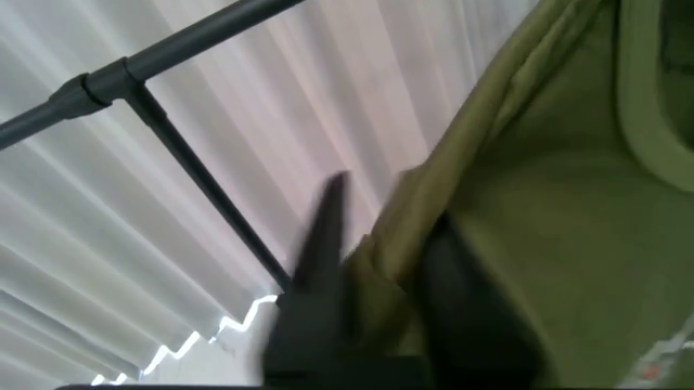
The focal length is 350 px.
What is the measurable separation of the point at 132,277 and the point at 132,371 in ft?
1.791

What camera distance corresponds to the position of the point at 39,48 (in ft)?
2.861

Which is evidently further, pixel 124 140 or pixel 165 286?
pixel 165 286

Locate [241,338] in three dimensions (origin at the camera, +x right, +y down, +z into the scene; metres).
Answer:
(-0.434, 0.614, 1.492)

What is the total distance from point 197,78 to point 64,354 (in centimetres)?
131.2

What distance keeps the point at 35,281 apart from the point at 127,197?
0.471m

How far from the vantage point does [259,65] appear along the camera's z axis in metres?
1.020

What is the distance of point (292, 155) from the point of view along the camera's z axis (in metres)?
1.199

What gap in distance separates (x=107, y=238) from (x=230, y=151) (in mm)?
547

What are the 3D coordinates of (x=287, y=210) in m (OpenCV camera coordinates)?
(-0.207, 0.059, 1.318)

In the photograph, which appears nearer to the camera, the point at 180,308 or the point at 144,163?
the point at 144,163

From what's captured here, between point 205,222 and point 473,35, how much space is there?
1096 millimetres

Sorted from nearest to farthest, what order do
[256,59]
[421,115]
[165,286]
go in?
[256,59]
[421,115]
[165,286]

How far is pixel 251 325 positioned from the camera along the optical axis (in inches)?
59.74

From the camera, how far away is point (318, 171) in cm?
124.7

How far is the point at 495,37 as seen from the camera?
1.030m

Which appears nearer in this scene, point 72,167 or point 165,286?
point 72,167

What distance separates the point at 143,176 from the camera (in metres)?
1.155

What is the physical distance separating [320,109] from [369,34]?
268 millimetres

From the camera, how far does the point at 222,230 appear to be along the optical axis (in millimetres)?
1308

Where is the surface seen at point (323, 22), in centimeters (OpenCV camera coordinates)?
(-5.4, -48.2, 97.5)

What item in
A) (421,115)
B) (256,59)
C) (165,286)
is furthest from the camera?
(165,286)

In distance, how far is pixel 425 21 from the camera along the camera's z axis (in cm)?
99.4
